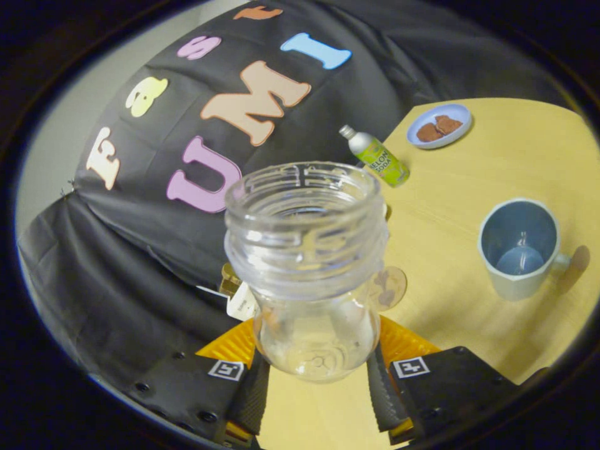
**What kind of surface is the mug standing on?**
It is standing on a light yellowish tabletop that looks like wood.

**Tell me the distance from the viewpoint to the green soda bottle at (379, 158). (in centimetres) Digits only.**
38

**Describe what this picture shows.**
A gripper holds a clear jar near a light tabletop with a mug, a bottle and a plate of brown food, beside a black cloth with colourful letters on it.

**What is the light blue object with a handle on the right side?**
A mug

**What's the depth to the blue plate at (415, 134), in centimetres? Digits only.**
46

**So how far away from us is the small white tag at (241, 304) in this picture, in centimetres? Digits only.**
37

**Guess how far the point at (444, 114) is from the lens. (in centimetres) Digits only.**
39

